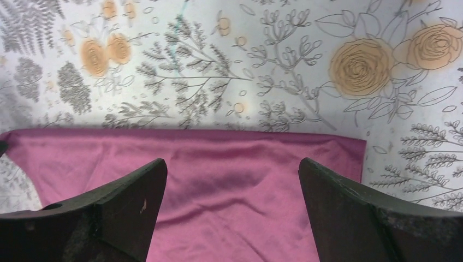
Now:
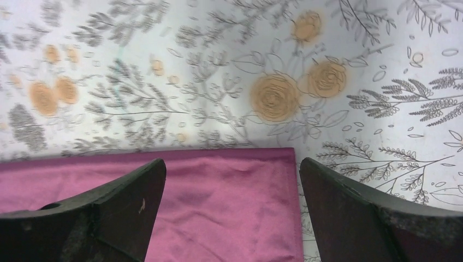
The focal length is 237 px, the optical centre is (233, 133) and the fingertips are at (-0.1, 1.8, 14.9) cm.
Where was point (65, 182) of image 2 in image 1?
[104, 154]
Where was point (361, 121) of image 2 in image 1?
out of view
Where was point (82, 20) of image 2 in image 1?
out of view
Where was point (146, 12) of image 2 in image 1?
out of view
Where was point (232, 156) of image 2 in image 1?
[293, 141]
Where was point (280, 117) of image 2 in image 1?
[363, 91]
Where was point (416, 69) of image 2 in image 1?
out of view
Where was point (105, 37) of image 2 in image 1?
out of view
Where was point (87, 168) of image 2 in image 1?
[129, 142]
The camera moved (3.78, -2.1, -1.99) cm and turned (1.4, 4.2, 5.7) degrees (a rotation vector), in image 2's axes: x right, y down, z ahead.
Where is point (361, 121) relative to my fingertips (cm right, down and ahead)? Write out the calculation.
Match in image 1: out of view, so can't triangulate
Estimated depth ≈ 17.3 cm
Right of the camera = (x − centre x) × depth ÷ focal length = (361 − 233) × 17.3 ÷ 237 = 9.3 cm
Down from the camera = (y − centre y) × depth ÷ focal length = (121 − 133) × 17.3 ÷ 237 = -0.9 cm
Offset = (right, down, depth) − fingertips = (9.3, -0.9, 17.3) − (-0.1, 1.8, 14.9) = (9.4, -2.7, 2.4) cm
Is that point where the fingertips would close? no
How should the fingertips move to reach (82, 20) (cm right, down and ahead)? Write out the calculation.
Match in image 1: out of view, so can't triangulate
Estimated depth ≈ 21.7 cm
Right of the camera ≈ -14.1 cm
Down from the camera ≈ -10.5 cm
Offset = (right, down, depth) − fingertips = (-14.1, -10.5, 21.7) − (-0.1, 1.8, 14.9) = (-14.0, -12.3, 6.8) cm
Is that point where the fingertips would close? no
